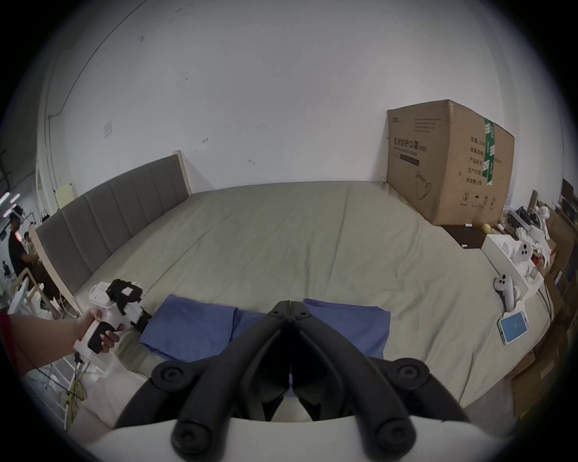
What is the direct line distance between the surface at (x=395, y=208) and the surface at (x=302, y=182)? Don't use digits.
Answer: six hundred twenty-seven millimetres
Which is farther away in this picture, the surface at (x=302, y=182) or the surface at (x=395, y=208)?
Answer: the surface at (x=302, y=182)
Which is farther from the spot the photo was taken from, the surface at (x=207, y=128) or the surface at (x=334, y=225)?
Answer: the surface at (x=207, y=128)
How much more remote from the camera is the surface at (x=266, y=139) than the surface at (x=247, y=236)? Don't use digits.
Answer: four hundred forty-two millimetres
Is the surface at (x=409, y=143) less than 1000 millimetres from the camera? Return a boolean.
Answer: true
